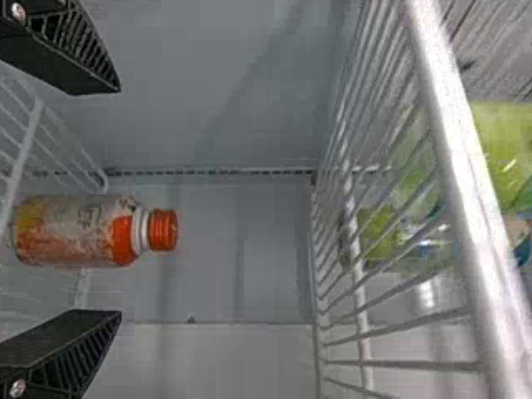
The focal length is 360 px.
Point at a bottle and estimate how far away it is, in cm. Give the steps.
Location: (82, 231)
Edge pixels: (10, 231), (177, 231)
Size in the image = 177 − 10 = 167 px
Real size ≈ 13.2 cm
Depth = focal length × real size / size in the image = 360 × 13.2 / 167 = 28.5 cm
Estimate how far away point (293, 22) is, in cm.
26.8
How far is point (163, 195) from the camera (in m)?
0.503
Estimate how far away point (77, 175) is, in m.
0.455
